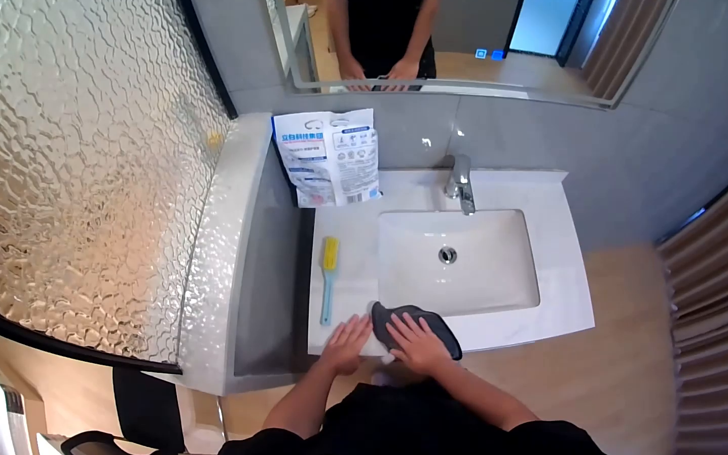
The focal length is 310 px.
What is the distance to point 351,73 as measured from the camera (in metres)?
1.039

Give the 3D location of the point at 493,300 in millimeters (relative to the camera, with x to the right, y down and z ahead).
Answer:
(347, 203, 785)

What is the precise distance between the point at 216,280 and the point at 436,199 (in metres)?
0.626

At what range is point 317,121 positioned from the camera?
26.87 inches

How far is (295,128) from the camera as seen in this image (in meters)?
0.692

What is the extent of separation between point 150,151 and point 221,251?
30.1 centimetres

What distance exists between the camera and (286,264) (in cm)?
88.4

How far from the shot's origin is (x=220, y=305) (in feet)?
2.031

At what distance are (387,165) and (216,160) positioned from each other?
466 millimetres

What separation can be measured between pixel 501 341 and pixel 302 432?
0.575m

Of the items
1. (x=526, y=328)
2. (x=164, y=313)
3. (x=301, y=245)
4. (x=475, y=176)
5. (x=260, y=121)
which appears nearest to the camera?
(x=164, y=313)

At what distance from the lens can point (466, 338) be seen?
750 mm

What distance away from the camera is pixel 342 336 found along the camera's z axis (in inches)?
29.03

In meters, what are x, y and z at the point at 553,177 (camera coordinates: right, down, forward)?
(0.607, -0.150, 0.864)

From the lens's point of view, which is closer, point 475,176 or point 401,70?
point 475,176

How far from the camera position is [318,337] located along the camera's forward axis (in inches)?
28.98

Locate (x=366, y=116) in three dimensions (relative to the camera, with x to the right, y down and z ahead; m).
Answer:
(0.003, -0.249, 0.675)

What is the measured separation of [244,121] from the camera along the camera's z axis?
0.651m

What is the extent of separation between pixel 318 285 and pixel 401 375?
2.852ft

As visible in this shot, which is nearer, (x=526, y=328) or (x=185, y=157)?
(x=185, y=157)

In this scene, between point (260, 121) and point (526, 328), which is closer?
point (260, 121)

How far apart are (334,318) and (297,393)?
30.8cm

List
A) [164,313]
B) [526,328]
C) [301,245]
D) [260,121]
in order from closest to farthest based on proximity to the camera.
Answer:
1. [164,313]
2. [260,121]
3. [526,328]
4. [301,245]
